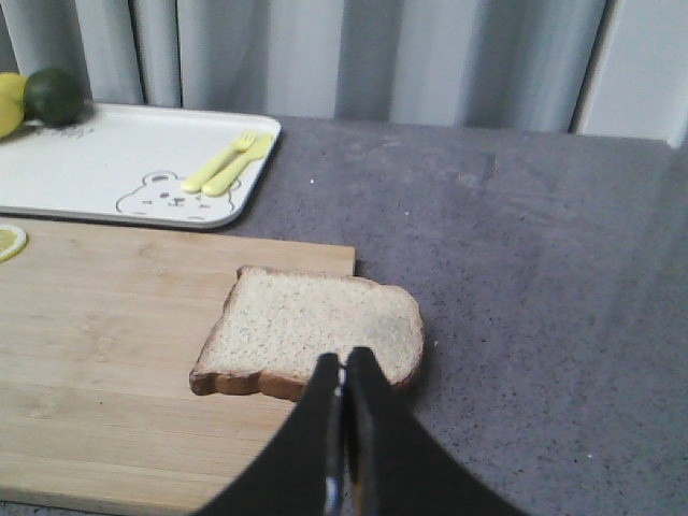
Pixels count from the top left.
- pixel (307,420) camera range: 0.08 m
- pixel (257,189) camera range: 0.56 m
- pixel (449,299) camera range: 0.43 m
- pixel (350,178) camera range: 0.59 m
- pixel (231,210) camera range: 0.52 m
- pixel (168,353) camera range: 0.35 m
